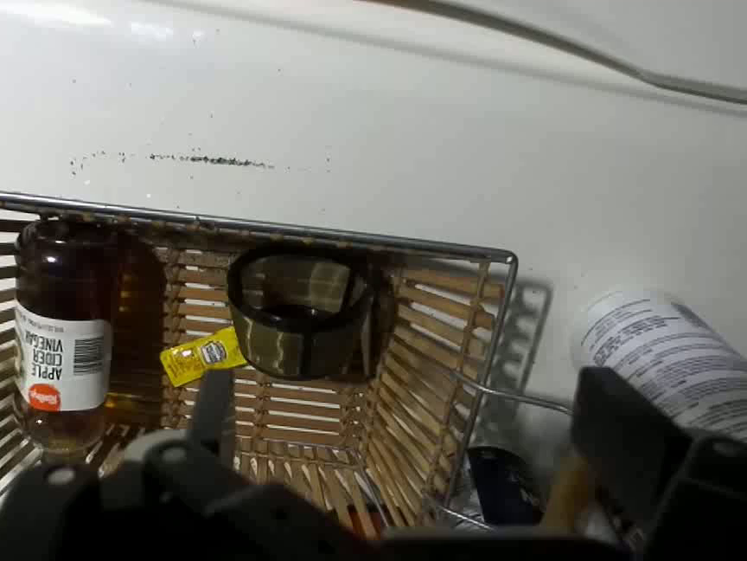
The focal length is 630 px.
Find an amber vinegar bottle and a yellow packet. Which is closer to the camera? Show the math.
Amber vinegar bottle: pixel (63, 364), depth ≈ 41.6 cm
Yellow packet: pixel (201, 357), depth ≈ 46.6 cm
Comparison: 41.6 < 46.6
Closer: amber vinegar bottle
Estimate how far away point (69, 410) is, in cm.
43.8
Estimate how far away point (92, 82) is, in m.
0.385
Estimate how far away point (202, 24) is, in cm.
36.8
